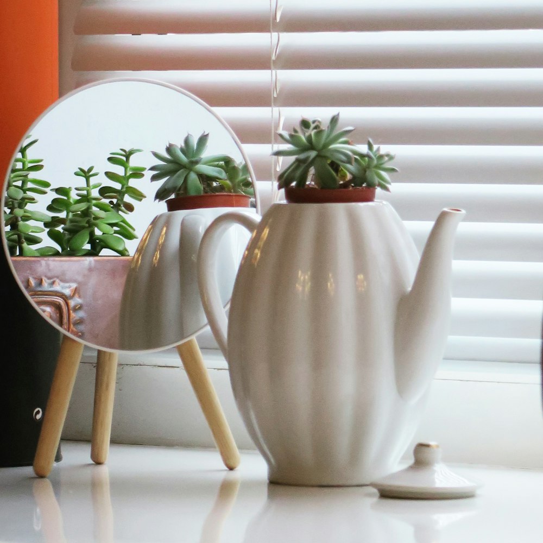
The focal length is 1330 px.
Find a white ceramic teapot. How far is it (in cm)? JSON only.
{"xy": [330, 335], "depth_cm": 93.5}
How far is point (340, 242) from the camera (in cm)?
94.8
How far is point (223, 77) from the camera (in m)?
1.194
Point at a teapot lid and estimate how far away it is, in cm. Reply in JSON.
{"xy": [426, 479], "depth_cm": 93.4}
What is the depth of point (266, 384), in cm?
94.8
